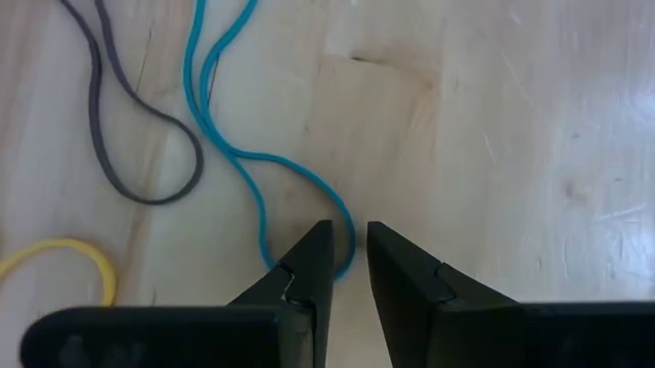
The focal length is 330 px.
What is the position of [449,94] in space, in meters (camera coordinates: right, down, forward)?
(0.043, -0.031, 0.116)

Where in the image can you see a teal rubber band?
[211, 129]

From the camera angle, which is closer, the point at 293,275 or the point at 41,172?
the point at 293,275

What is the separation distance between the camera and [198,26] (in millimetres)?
109

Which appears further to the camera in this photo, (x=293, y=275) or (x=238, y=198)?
(x=238, y=198)

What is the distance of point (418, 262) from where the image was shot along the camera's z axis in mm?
77

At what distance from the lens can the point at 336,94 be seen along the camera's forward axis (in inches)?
4.40

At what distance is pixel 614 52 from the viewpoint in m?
0.124

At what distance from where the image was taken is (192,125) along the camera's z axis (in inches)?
4.18

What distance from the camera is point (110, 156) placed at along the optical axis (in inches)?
4.04

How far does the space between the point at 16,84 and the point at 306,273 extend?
4.27 inches

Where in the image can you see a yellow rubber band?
[66, 244]

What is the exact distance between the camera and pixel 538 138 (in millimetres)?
118

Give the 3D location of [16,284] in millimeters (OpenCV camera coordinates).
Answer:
(-91, 30, 97)

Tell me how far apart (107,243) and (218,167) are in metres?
0.040

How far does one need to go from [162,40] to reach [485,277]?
0.435 feet

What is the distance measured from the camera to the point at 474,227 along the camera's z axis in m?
0.113

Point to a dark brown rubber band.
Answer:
(122,133)

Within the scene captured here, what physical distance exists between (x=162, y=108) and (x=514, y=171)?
120 mm
